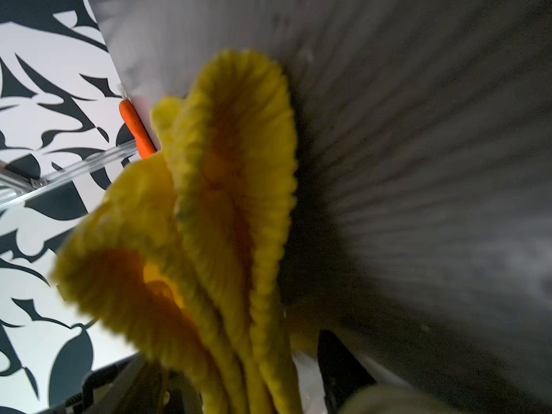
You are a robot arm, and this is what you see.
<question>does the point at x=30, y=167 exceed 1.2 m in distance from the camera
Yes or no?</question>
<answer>No.</answer>
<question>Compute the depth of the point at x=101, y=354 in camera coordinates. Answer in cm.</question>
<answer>67.9 cm.</answer>
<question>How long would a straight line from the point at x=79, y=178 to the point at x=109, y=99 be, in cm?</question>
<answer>34.3 cm.</answer>
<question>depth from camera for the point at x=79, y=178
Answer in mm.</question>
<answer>742 mm.</answer>
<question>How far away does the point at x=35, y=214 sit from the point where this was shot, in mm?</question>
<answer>678 mm.</answer>
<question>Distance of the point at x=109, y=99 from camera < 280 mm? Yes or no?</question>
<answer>No.</answer>
